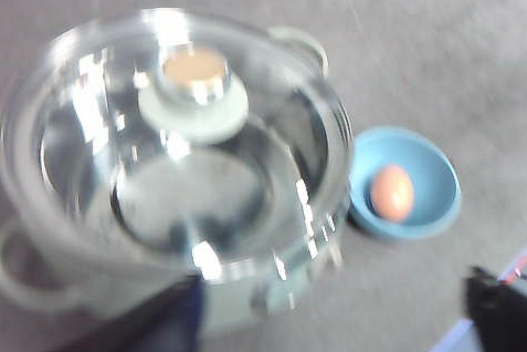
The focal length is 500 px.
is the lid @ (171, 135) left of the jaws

Yes.

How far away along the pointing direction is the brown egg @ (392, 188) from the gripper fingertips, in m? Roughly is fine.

0.34

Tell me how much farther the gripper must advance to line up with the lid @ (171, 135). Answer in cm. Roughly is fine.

21

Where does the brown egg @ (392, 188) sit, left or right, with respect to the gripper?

right

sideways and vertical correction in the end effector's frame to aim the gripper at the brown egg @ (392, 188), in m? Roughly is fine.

0.06 to the right, then 0.10 down

